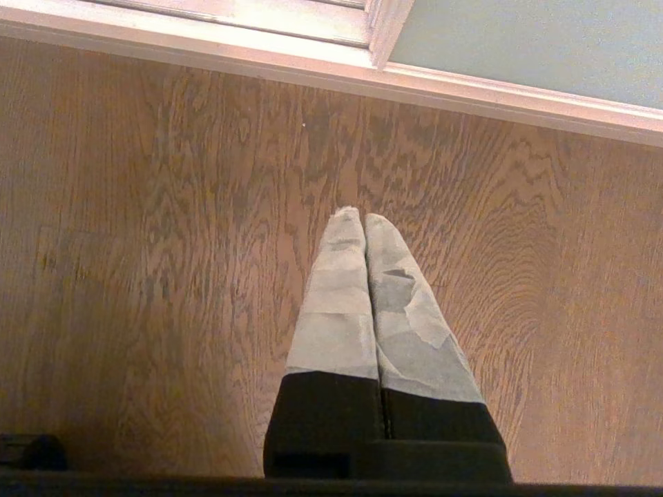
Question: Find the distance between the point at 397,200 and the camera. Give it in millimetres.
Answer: The point at 397,200 appears at a camera distance of 559 mm.

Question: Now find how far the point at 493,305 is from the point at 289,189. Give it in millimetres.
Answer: The 3D distance between the point at 289,189 and the point at 493,305 comes to 298 mm.

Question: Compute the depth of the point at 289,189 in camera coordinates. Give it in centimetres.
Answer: From where the picture was taken, the point at 289,189 is about 55.0 cm away.

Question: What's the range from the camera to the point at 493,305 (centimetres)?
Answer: Along the camera's viewing axis, the point at 493,305 is 57.5 cm out.

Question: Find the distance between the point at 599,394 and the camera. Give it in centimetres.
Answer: Measured from the camera, the point at 599,394 is 59.0 cm away.

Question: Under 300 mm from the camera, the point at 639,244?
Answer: No.

